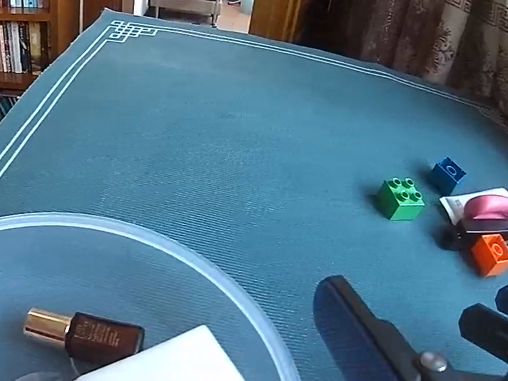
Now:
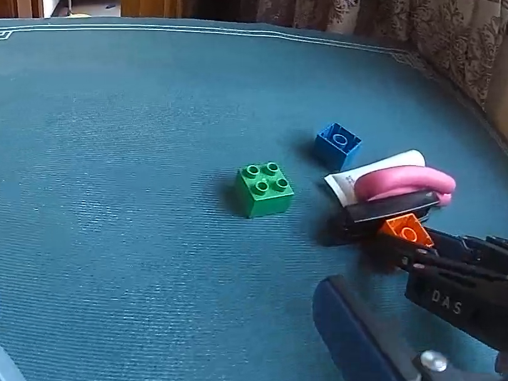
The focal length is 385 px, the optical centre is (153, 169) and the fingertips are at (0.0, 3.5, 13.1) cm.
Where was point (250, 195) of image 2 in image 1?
[395, 201]
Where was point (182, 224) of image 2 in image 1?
[341, 216]
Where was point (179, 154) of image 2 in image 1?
[329, 162]
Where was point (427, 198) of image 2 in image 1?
out of view
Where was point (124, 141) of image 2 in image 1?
[282, 143]
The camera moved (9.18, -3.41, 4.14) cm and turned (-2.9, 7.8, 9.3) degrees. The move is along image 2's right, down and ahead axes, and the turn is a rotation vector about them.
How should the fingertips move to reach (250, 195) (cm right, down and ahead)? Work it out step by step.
Match in image 1: (395, 201)
Lens distortion: too large to triangulate
Depth ≈ 25.1 cm
Right of the camera ≈ 6.5 cm
Down from the camera ≈ 1.8 cm
Offset = (right, down, depth) − fingertips = (6.5, 1.8, 25.1) − (0.0, 3.5, 13.1) = (6.5, -1.7, 12.0) cm
Would closing now pinch that exact spot? no
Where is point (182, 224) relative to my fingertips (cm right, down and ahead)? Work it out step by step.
Match in image 1: (341, 216)
Lens distortion: too large to triangulate
Depth ≈ 25.0 cm
Right of the camera = (x − centre x) × depth / focal length = (182 − 153) × 25.0 / 385 = 1.9 cm
Down from the camera = (y − centre y) × depth / focal length = (224 − 169) × 25.0 / 385 = 3.6 cm
Offset = (right, down, depth) − fingertips = (1.9, 3.6, 25.0) − (0.0, 3.5, 13.1) = (1.9, 0.1, 11.9) cm
Would closing now pinch that exact spot? no
